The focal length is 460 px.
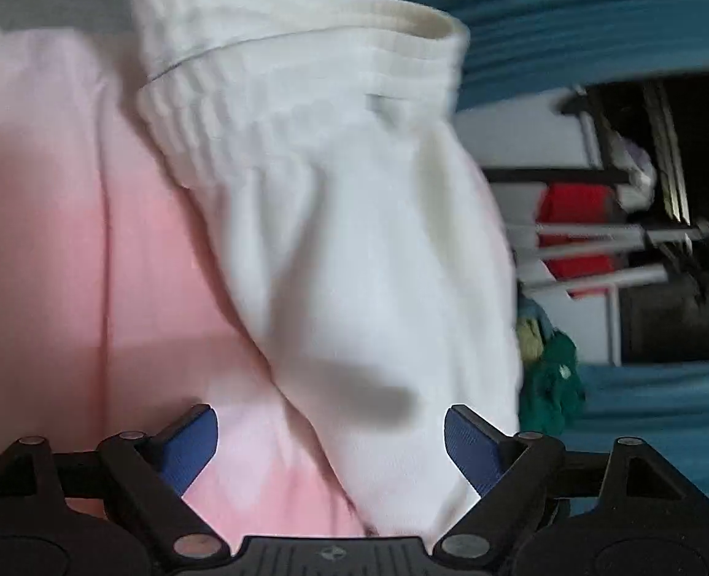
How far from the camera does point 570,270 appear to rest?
1.28 meters

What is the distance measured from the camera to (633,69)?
1274mm

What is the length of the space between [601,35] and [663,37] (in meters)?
0.25

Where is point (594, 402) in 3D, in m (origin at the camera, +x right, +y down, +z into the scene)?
(0.951, 0.441, 1.595)

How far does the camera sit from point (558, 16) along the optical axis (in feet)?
4.40

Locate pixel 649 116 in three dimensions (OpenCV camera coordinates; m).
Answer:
(1.460, -0.855, 1.810)

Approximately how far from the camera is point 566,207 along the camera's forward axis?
1.20 metres

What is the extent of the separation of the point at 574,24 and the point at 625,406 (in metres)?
1.45

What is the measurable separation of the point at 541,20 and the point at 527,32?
7.9 centimetres

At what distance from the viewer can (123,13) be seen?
2.766ft

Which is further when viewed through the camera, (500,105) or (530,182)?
(500,105)

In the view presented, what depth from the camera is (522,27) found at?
141.0 centimetres

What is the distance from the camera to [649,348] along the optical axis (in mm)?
1649

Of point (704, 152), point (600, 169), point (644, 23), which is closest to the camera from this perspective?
point (600, 169)

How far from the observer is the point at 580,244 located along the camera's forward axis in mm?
1215

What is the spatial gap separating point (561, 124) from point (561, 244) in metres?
0.58

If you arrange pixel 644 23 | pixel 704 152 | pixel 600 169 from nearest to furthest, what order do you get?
pixel 600 169 < pixel 644 23 < pixel 704 152

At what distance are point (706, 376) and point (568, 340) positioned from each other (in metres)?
0.63

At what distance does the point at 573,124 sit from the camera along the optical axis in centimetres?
150.6

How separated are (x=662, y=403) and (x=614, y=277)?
816 mm

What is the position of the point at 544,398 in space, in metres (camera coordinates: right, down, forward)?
(0.614, 0.350, 1.357)

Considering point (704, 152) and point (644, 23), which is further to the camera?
point (704, 152)
